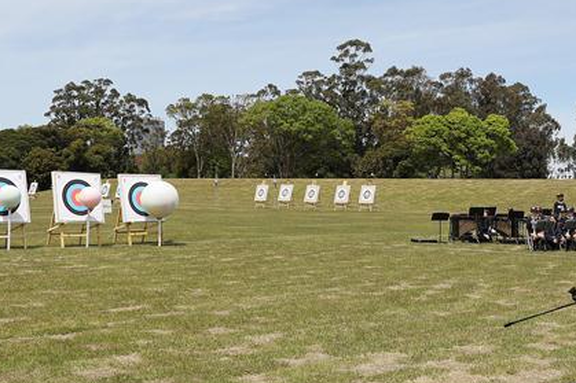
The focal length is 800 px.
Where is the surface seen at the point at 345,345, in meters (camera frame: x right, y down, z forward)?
(0.69, 1.83, 9.47)

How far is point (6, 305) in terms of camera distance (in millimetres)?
12761

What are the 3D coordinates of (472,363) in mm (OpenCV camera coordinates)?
(1997, 1864, 8539)

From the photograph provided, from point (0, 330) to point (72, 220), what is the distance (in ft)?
49.9

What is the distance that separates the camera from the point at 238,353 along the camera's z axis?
911 cm

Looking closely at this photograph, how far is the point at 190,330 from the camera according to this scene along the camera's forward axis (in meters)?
10.6

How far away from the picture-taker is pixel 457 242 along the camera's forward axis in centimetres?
2656

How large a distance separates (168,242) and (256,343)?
17.0m

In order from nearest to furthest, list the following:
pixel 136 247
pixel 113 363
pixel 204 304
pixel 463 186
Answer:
pixel 113 363, pixel 204 304, pixel 136 247, pixel 463 186

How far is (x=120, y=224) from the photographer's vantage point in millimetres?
25916

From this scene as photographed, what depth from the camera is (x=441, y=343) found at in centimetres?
959

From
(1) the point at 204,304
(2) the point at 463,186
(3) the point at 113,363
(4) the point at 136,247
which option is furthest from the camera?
(2) the point at 463,186

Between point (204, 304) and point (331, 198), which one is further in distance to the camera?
point (331, 198)

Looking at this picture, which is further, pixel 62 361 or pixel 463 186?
pixel 463 186

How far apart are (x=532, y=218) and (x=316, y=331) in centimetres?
1559

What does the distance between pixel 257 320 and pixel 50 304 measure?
3715 mm

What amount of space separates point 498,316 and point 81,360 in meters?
6.02

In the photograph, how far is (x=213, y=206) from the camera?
211 ft

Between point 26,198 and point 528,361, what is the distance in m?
19.7

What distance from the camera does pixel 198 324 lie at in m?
11.0

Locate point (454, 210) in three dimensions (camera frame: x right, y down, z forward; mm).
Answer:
(12249, 1436, 58378)

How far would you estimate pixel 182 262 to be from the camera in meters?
19.5

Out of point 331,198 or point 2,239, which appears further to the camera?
point 331,198
